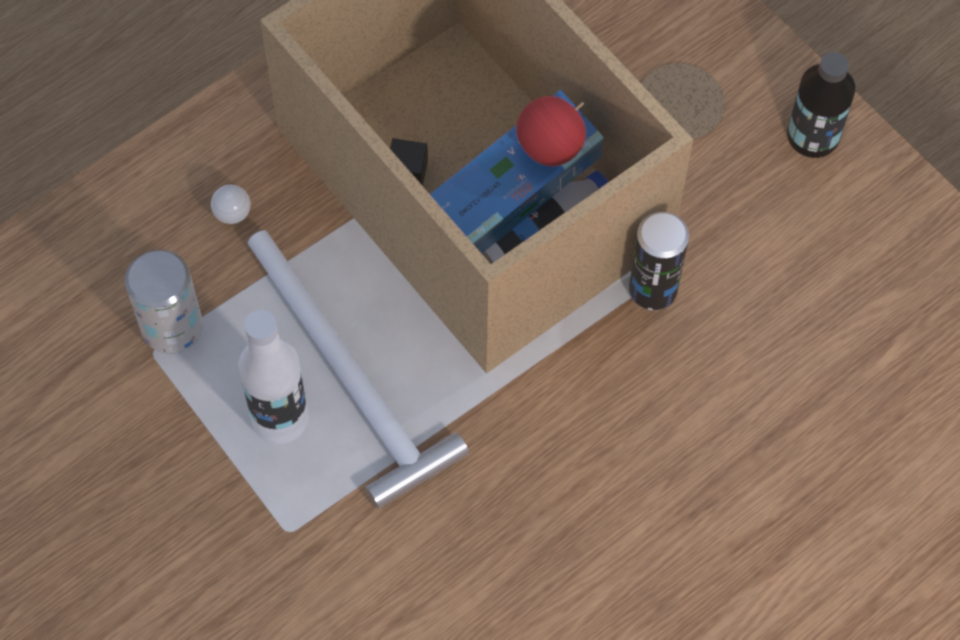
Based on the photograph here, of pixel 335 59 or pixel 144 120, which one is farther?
pixel 144 120

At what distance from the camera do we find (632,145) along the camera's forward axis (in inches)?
86.14

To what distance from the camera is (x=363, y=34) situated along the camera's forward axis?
227.7 cm

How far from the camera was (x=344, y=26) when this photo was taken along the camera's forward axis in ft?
7.339

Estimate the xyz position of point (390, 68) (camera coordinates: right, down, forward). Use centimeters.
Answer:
(-10.2, -28.6, 237.3)

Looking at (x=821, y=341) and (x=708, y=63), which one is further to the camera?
(x=708, y=63)

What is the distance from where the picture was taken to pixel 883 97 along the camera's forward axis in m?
3.127

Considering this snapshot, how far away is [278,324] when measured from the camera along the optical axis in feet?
7.347

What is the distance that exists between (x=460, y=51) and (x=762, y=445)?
1.891 ft

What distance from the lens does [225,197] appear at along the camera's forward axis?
7.405 ft

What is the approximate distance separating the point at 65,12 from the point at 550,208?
1.237 metres

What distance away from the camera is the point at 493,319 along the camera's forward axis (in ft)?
6.903

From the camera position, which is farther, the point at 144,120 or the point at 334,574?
the point at 144,120

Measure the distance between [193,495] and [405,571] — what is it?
23.5 cm

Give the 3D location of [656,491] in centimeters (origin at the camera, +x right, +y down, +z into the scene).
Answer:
(18.3, 17.8, 216.1)

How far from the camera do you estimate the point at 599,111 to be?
2208 mm

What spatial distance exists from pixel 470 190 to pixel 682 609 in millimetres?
480
